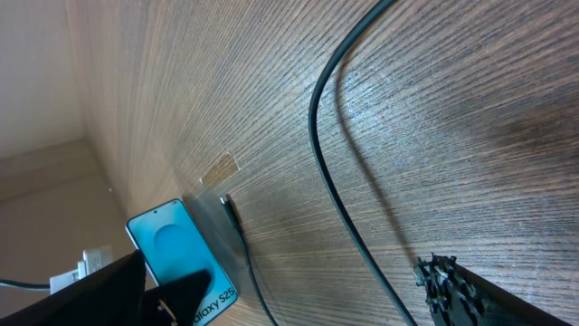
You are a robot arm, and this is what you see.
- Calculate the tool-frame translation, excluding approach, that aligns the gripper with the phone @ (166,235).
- 13.9 cm to the left, 14.3 cm down
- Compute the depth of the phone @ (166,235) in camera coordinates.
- 33.3 cm
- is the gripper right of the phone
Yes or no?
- Yes
